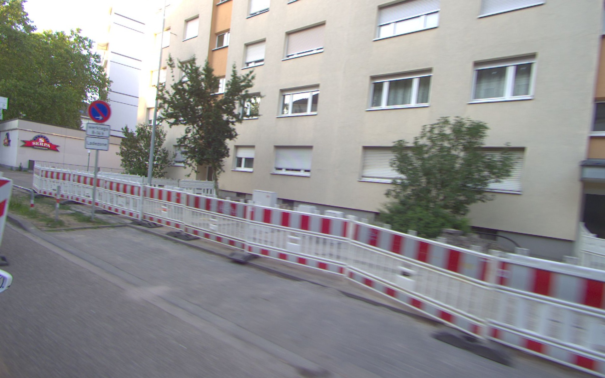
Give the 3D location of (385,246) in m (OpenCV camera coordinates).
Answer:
(1.17, 0.68, 4.46)

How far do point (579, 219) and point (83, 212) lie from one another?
592 inches

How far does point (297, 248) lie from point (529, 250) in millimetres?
7161

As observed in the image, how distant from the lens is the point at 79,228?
7547mm

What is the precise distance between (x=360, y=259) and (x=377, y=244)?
108 inches

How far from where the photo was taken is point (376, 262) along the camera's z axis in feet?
23.3

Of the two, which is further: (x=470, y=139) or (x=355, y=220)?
(x=355, y=220)

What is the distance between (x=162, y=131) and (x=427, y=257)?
73.5 feet

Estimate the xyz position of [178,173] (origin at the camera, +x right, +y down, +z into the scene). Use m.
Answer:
(-8.46, -1.54, 20.92)

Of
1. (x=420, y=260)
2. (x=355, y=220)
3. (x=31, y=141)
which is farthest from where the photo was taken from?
(x=31, y=141)

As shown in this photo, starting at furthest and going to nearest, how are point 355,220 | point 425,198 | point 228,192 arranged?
point 228,192, point 355,220, point 425,198

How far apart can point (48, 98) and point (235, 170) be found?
95.6 ft

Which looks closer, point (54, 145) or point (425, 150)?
point (425, 150)

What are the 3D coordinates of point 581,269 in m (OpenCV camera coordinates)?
(6.32, 1.58, 7.07)

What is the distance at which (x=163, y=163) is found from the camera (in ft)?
67.6

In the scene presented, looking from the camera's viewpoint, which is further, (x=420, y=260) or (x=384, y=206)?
(x=384, y=206)

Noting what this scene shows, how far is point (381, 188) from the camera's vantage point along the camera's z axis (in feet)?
39.9

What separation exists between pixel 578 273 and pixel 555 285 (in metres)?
6.92

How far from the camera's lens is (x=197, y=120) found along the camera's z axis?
13252 millimetres

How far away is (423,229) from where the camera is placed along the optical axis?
7.79 metres

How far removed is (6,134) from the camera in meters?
30.2

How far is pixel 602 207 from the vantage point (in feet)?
29.2

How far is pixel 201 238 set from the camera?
690cm
